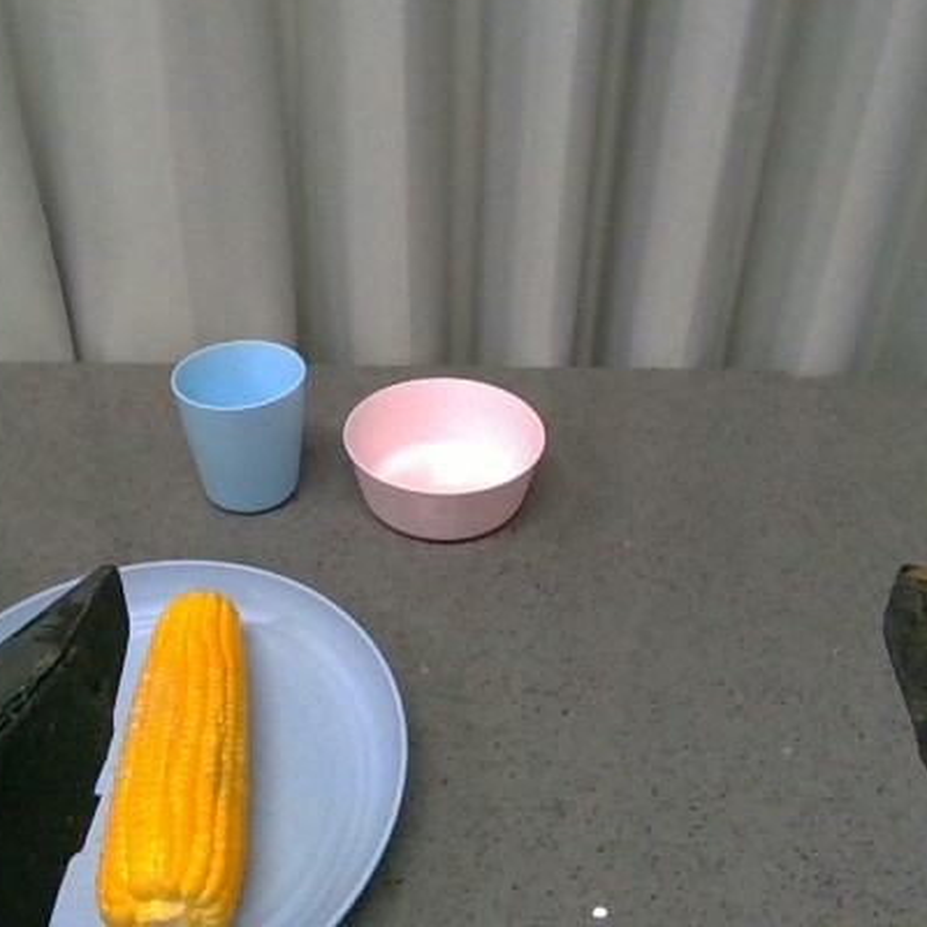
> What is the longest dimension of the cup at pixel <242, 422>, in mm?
105 mm.
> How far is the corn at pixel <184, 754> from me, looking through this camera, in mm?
352 mm.
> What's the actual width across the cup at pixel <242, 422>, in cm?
6.7 cm.
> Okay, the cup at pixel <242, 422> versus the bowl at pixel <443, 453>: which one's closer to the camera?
The cup.
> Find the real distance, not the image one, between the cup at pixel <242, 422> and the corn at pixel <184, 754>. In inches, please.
7.8 in.
